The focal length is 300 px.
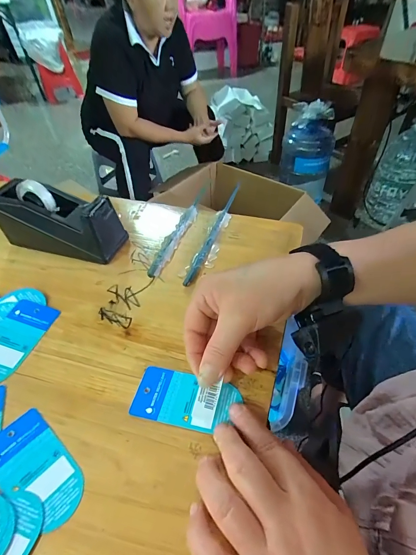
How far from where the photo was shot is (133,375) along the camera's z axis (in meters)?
0.28

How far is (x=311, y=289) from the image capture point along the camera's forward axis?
0.25 meters

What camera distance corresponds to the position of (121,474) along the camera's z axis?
0.22 m

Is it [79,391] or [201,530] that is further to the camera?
[79,391]

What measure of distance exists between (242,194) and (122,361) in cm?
127.8

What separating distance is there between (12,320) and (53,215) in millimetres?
129

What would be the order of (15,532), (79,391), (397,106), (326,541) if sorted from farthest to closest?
(397,106) > (79,391) > (15,532) > (326,541)

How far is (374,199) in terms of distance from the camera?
63.32 inches

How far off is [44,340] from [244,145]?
2157 millimetres

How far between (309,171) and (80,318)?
60.97 inches

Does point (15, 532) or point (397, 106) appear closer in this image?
point (15, 532)

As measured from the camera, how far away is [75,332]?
315 mm

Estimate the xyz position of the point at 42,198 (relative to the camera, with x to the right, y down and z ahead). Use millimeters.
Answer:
(-194, -91, 376)

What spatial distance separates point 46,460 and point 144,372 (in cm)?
9.8

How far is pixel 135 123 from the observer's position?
1.29 meters

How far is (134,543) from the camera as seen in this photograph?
0.19m

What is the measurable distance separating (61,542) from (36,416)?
0.10 metres

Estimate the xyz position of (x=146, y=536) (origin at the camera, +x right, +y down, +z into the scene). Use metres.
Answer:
(-0.042, 0.177, 0.191)

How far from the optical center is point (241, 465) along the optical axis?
0.18 m

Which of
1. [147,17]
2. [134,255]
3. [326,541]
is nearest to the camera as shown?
[326,541]

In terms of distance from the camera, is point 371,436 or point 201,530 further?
point 371,436

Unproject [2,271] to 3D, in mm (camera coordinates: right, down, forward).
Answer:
(-254, -5, 388)

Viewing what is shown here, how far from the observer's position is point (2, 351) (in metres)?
0.30
